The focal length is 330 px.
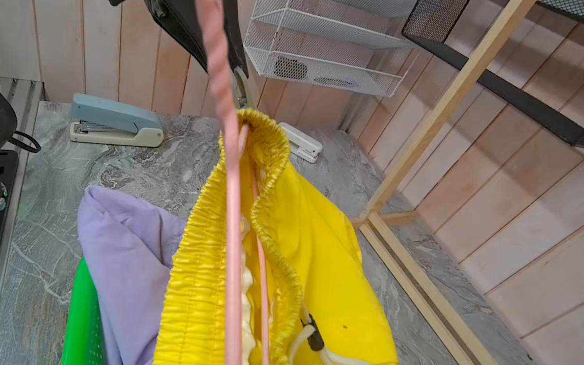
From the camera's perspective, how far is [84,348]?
21.8cm

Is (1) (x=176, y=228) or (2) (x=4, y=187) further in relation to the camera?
(2) (x=4, y=187)

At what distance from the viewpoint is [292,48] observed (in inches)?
26.24

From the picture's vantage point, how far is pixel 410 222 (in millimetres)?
697

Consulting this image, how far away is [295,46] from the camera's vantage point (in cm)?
66.8

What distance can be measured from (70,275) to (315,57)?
56.6 centimetres

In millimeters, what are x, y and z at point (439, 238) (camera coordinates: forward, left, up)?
(733, -295, -111)

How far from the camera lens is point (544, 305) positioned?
58.1 cm

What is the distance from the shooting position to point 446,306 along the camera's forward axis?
20.12 inches

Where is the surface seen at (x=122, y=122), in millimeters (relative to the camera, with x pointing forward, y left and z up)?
(511, 282, 93)

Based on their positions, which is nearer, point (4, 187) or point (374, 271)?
point (4, 187)

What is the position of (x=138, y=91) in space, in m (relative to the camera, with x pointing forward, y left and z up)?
(0.662, 0.326, 0.179)

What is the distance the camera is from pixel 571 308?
1.825ft

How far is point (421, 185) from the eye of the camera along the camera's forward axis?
77.5 cm

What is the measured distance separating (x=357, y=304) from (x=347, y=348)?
4.0 centimetres

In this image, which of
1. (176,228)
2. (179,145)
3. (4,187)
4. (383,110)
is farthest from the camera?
(383,110)

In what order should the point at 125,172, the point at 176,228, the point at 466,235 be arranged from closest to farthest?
the point at 176,228 < the point at 125,172 < the point at 466,235

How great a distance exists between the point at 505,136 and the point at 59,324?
0.73 meters

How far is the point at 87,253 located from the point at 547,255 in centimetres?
65.9

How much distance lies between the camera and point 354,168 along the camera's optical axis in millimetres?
784

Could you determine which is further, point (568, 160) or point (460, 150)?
point (460, 150)

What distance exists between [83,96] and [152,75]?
193 mm

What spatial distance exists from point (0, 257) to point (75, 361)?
214 mm
